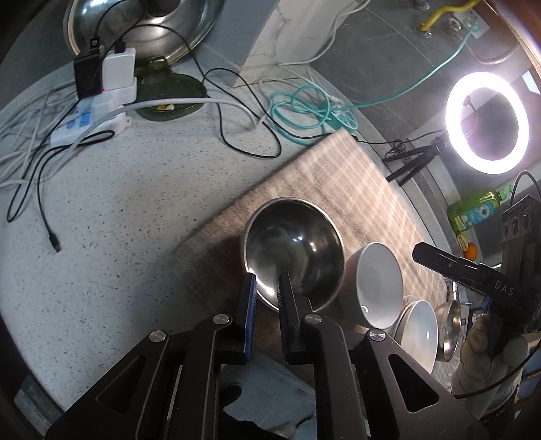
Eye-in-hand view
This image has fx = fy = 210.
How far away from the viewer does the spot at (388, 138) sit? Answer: approximately 50.0 centimetres
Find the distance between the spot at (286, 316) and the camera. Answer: approximately 8.3 centimetres
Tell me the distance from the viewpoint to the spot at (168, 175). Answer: approximately 24.3 centimetres
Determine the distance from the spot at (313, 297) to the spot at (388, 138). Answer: approximately 54.6 centimetres
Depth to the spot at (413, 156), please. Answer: approximately 44.9 centimetres
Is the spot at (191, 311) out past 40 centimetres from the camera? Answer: no
